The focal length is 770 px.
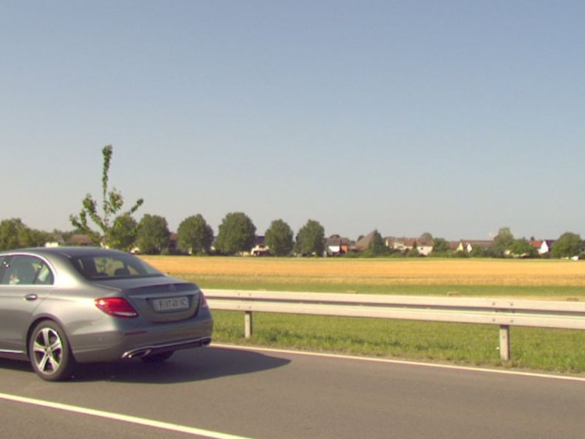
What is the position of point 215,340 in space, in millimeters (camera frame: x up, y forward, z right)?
(-1109, 7199, -738)

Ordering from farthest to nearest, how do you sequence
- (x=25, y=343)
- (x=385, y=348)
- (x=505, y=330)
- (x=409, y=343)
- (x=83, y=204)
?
(x=83, y=204), (x=409, y=343), (x=385, y=348), (x=505, y=330), (x=25, y=343)

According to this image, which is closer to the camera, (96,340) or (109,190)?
(96,340)

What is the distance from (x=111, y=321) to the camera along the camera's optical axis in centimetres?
754

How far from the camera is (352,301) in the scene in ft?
34.9

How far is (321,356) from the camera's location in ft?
32.7

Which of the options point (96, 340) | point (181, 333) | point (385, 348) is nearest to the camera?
point (181, 333)

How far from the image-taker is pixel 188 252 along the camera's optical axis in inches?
342

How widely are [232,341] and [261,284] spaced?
87 centimetres

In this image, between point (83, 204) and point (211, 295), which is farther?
point (83, 204)

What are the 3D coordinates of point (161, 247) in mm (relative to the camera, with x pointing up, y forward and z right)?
(-311, 8580, -1499)

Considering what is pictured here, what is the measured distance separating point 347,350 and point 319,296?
86 centimetres

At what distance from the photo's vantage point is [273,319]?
7967 millimetres

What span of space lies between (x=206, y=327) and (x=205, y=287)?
1.45 feet

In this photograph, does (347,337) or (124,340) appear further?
(347,337)

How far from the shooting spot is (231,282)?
804 centimetres

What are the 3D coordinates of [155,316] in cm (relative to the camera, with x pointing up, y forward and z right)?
(-91, 733, -134)

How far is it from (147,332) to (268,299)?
1.34 metres

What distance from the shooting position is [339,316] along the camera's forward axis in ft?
35.1

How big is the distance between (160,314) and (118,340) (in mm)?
644

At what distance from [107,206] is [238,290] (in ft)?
41.5

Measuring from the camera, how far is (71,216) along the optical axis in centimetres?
1939

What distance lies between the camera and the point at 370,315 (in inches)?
412
